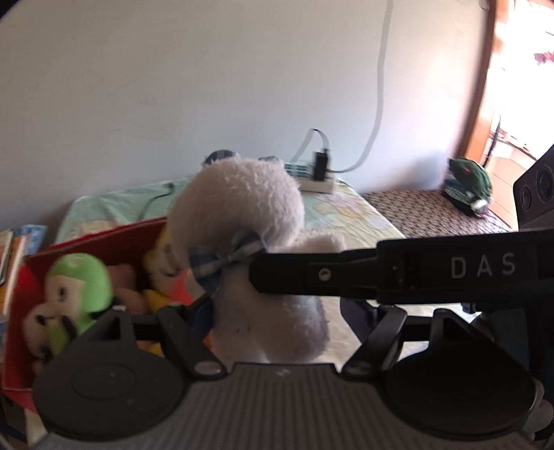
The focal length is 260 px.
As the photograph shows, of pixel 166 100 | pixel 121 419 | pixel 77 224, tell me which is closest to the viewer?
pixel 121 419

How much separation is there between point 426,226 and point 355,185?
1.022 ft

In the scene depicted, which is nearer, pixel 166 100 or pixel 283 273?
pixel 283 273

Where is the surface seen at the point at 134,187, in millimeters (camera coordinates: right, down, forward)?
(-403, -115, 590)

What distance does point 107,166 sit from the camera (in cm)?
53.0

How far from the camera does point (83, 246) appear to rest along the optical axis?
0.800 ft

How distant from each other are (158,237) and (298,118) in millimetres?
563

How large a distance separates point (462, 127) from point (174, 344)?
153.0 centimetres

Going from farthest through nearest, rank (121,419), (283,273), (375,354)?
(283,273), (375,354), (121,419)

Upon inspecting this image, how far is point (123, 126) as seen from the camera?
1.630 feet

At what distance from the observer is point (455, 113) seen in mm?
990

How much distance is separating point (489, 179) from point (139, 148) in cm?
138.9

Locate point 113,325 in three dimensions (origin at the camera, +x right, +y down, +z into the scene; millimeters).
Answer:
(-66, 36, 77)

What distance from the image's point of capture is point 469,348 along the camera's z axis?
5.9 centimetres

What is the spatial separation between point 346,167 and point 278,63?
448 millimetres

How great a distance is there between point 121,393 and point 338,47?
2.712 ft

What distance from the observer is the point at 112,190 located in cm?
56.8

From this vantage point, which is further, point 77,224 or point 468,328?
point 77,224

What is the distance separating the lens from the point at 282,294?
104 millimetres

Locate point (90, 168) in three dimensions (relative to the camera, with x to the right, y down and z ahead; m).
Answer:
(-0.502, -0.158, 0.506)

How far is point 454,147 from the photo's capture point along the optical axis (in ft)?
3.711

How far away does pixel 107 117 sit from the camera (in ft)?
1.520
